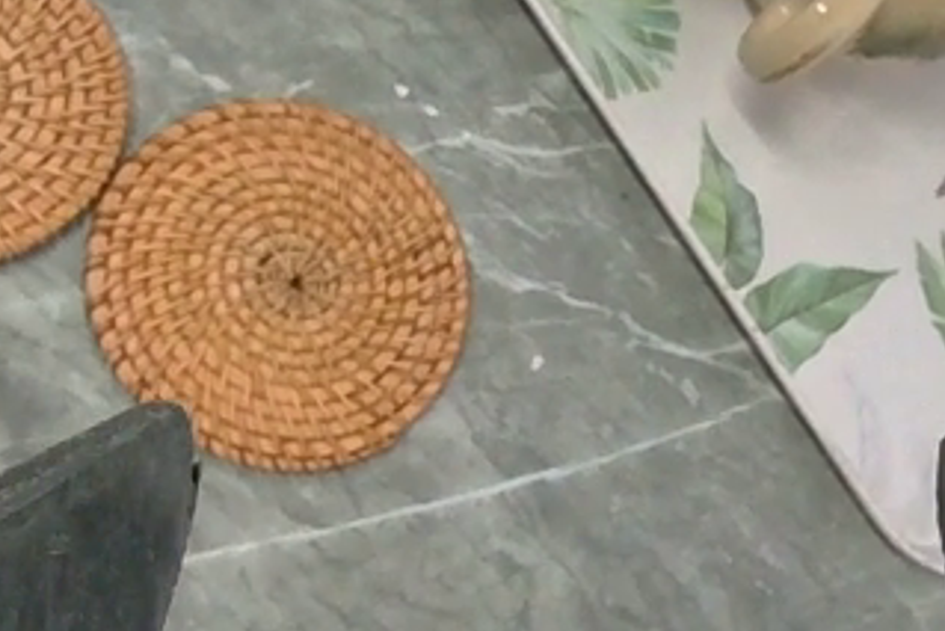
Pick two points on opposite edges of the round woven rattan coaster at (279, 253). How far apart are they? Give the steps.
True size ≈ 10.6 cm
Edge pixels: (128, 162), (431, 399)
Size in the image = √((431 - 128)² + (399 - 162)²) = 385 px
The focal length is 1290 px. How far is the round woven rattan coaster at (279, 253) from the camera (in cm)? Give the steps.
Depth = focal length · true size / size in the image = 1290 · 10.6 / 385 = 35.5 cm
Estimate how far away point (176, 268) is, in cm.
34.6
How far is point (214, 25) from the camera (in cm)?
37.4
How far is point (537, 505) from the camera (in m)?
0.383
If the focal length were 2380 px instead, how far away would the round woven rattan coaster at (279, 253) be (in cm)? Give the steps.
Depth = focal length · true size / size in the image = 2380 · 10.6 / 385 = 65.5 cm
